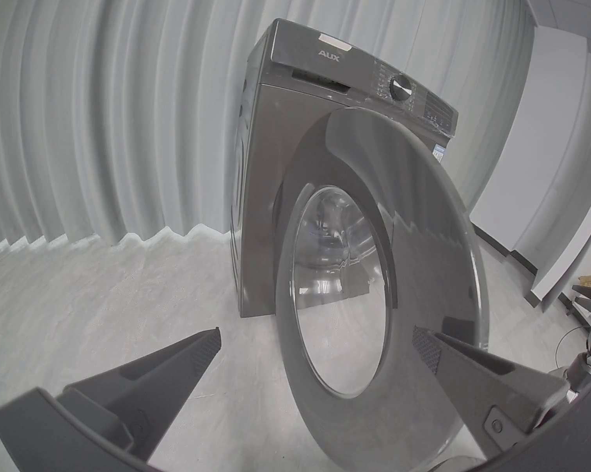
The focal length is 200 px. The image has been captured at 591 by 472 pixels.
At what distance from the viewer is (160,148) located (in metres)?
0.724

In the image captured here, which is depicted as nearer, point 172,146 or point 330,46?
point 330,46

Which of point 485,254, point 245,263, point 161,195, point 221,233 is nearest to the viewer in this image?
point 245,263

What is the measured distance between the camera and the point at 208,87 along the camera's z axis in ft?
2.124

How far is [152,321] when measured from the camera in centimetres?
61.2

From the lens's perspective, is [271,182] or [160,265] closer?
[271,182]

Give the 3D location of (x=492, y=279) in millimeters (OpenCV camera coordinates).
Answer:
(1667, 387, 1247)

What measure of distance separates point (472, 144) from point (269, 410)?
2274 millimetres

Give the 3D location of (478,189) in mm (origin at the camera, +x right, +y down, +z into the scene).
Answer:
(2098, -535, 1771)

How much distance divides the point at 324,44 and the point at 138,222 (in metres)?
1.023

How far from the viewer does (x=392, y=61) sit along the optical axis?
0.769m

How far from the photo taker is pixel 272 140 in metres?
0.375

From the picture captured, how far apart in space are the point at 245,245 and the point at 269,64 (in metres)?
0.400

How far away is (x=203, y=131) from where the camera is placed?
747 mm

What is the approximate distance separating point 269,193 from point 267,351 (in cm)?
52.0

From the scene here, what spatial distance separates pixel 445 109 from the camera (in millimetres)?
433

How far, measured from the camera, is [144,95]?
580 millimetres

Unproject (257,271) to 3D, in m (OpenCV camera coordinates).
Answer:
(-0.110, 0.103, 0.581)

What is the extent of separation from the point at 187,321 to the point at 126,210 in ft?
1.993

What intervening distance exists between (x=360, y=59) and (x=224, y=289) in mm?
870

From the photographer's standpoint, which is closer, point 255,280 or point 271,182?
point 271,182

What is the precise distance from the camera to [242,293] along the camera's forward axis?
621 millimetres

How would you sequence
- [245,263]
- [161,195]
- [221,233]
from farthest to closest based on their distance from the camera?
[221,233], [161,195], [245,263]
